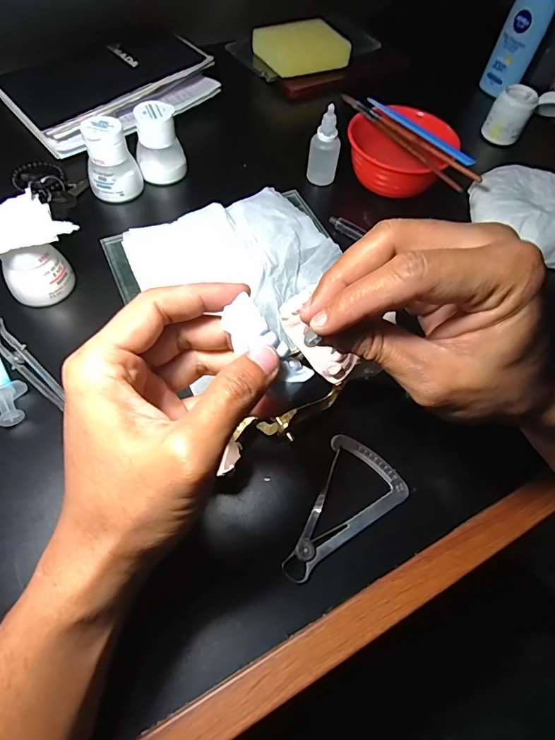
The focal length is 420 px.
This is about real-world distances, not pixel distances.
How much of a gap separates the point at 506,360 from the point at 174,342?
0.154m

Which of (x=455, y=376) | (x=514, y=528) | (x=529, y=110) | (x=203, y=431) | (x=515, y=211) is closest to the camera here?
(x=203, y=431)

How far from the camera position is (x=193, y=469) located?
15.8 cm

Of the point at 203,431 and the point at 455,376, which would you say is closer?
the point at 203,431

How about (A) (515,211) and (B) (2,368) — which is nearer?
(B) (2,368)

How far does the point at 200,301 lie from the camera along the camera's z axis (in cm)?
20.1

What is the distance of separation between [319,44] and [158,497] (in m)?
0.604

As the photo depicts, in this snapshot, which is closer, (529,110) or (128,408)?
(128,408)

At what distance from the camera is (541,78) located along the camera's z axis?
56.9 centimetres

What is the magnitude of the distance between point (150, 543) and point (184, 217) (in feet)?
1.007

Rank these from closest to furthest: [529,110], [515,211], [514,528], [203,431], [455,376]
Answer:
[203,431] < [455,376] < [514,528] < [515,211] < [529,110]

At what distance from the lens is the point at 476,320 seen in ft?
0.588

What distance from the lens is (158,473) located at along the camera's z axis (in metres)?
0.159

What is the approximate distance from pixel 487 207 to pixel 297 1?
489 millimetres

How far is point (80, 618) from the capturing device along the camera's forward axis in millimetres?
165

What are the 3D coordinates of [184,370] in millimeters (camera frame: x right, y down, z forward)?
(-50, 0, 226)

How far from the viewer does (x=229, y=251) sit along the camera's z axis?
37.1 centimetres

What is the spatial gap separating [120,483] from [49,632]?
0.061m

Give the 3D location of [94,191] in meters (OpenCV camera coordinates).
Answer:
(-0.180, -0.176, 0.418)

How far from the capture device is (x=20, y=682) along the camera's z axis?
0.511ft

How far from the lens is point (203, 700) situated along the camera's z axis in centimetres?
22.8

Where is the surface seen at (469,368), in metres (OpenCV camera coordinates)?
(0.084, 0.000, 0.186)

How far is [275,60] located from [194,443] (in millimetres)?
567
